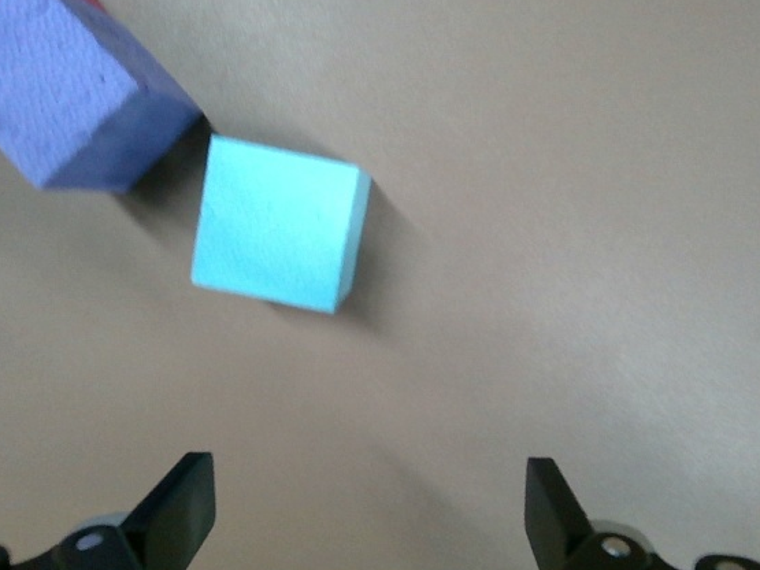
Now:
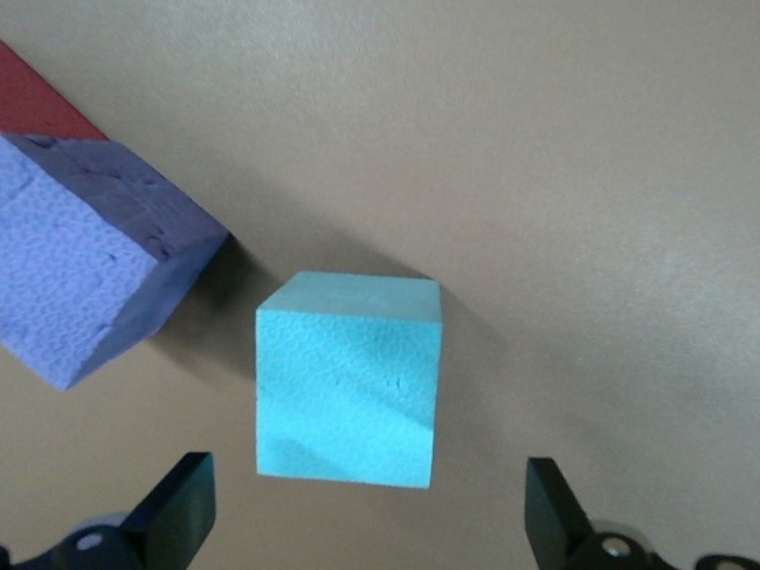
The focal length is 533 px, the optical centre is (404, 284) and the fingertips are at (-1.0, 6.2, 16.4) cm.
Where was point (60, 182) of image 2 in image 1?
[70, 12]
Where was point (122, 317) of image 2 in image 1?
[100, 136]
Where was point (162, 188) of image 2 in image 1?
[151, 61]
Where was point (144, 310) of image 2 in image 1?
[119, 145]
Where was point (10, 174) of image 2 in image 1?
out of view
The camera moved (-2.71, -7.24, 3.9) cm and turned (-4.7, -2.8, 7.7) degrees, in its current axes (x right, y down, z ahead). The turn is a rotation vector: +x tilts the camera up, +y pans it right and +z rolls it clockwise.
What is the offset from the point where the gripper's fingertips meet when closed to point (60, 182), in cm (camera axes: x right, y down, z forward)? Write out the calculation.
Match in image 1: (70, 12)
Lens distortion: small
Corrected for the turn = (70, 12) rotated by (4.7, 2.8, -7.7) degrees = (56, 11)
Shift in y = 11 − 182 = -171 px
Pixels from centre = 11 − 284 = -273 px
Depth = (focal length × move down − pixels from centre × move ahead) ÷ shift = (533 × (-7.24) − (-273) × 3.9) ÷ (-171) = (-3858.92 − (-1064.7)) ÷ (-171) = -2794.22 ÷ (-171) = 16.3 cm
Right of the camera = (x − centre x) × depth ÷ focal length = (60 − 404) × 16.3 ÷ 533 = -10.5 cm
Down from the camera = (y − centre y) × depth ÷ focal length = (182 − 284) × 16.3 ÷ 533 = -3.1 cm
From the fingertips = (right, down, depth) − fingertips = (-10.5, -3.1, 16.3) − (-1.0, 6.2, 16.4) = (-9.5, -9.3, -0.1) cm
If I closed now, would that point be between the fingertips? no
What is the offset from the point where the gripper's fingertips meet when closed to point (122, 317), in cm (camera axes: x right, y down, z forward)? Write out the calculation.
Match in image 1: (100, 136)
Lens distortion: small
Corrected for the turn = (100, 136) rotated by (4.7, 2.8, -7.7) degrees = (107, 133)
Shift in y = 133 − 317 = -184 px
Pixels from centre = 133 − 284 = -151 px
Depth = (focal length × move down − pixels from centre × move ahead) ÷ shift = (533 × (-7.24) − (-151) × 3.9) ÷ (-184) = (-3858.92 − (-588.9)) ÷ (-184) = -3270.02 ÷ (-184) = 17.8 cm
Right of the camera = (x − centre x) × depth ÷ focal length = (122 − 404) × 17.8 ÷ 533 = -9.4 cm
Down from the camera = (y − centre y) × depth ÷ focal length = (317 − 284) × 17.8 ÷ 533 = 1.1 cm
From the fingertips = (right, down, depth) − fingertips = (-9.4, 1.1, 17.8) − (-1.0, 6.2, 16.4) = (-8.4, -5.1, 1.4) cm
If I closed now, would that point be between the fingertips? no
